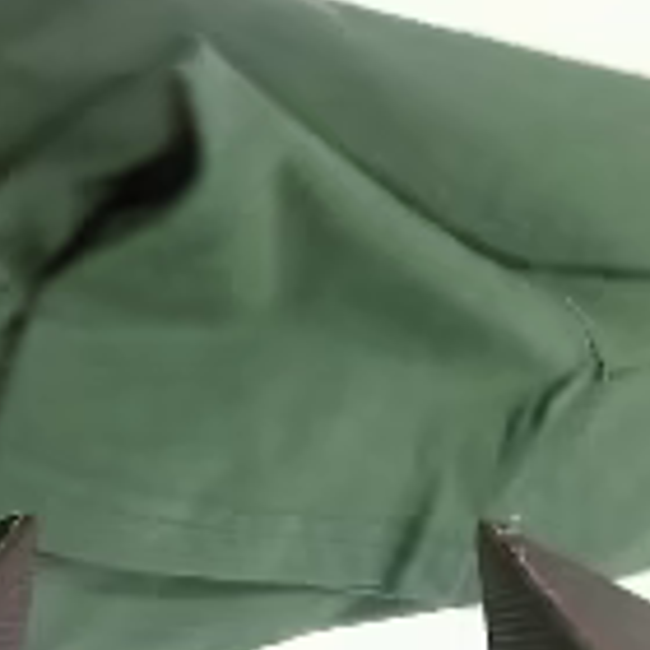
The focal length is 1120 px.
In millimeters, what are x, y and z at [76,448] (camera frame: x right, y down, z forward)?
(-65, 32, 287)

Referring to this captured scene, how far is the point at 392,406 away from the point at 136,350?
0.092m

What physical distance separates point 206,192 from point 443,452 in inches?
5.16

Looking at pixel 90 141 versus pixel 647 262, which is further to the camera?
pixel 647 262

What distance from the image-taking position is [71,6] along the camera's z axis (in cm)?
25.6

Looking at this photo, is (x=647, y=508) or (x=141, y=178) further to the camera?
(x=647, y=508)

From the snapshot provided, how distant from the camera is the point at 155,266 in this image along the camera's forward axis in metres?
0.282

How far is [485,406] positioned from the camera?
0.369 meters

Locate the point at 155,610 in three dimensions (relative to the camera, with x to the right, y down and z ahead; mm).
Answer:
(-49, 82, 315)

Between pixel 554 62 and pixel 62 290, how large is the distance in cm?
17.0

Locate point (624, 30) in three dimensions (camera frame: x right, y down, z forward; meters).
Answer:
(0.094, -0.093, 0.361)

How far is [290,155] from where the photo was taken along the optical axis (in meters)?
0.299

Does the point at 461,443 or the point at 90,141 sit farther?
the point at 461,443

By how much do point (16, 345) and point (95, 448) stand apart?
37 mm

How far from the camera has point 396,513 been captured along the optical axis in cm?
36.1

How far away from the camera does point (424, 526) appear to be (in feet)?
1.207

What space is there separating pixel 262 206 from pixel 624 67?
141mm

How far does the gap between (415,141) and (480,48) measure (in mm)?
34

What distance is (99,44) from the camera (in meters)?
0.262

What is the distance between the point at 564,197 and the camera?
14.34 inches

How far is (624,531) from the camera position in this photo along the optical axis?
0.434 m
